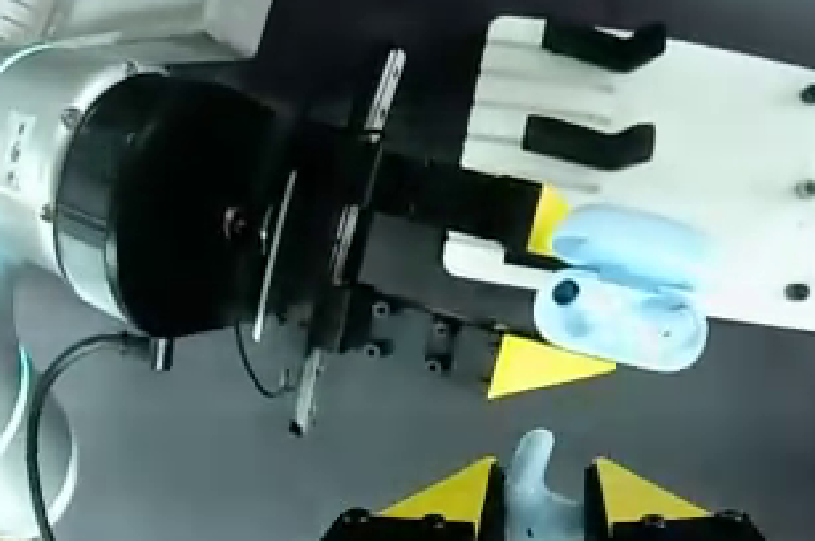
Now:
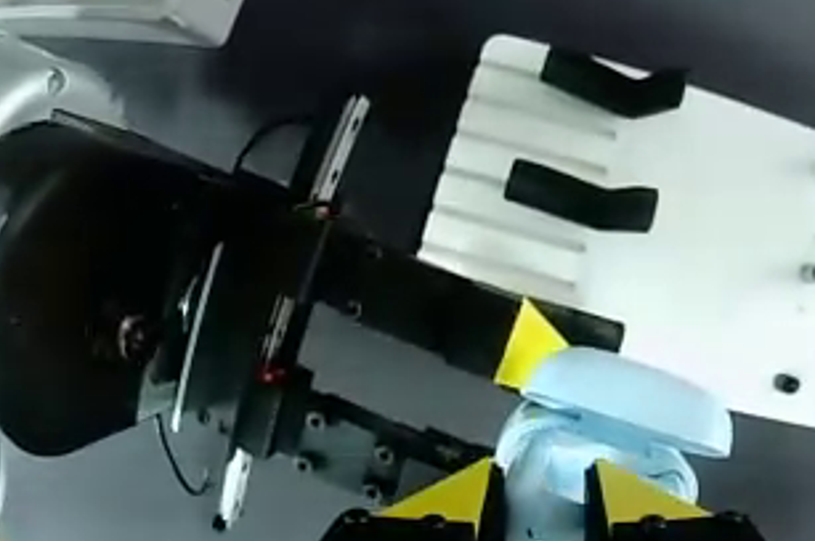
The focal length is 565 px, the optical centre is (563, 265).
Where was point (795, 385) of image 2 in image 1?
[804, 293]
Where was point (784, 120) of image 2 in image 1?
[760, 59]
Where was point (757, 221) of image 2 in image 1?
[749, 149]
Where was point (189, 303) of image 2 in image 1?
[267, 228]
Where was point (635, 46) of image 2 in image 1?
[623, 12]
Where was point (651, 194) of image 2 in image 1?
[648, 129]
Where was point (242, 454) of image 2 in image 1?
[317, 353]
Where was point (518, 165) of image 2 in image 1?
[531, 120]
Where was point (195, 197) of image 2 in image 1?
[275, 129]
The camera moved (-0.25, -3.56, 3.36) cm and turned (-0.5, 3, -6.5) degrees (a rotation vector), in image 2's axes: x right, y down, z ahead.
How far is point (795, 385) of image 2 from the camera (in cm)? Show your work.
Same point in image 1: (804, 293)
Lens distortion: too large to triangulate
Depth by eye ≈ 26.7 cm
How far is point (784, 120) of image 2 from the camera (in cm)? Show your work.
Same point in image 1: (760, 59)
Lens distortion: too large to triangulate
Depth by eye ≈ 28.6 cm
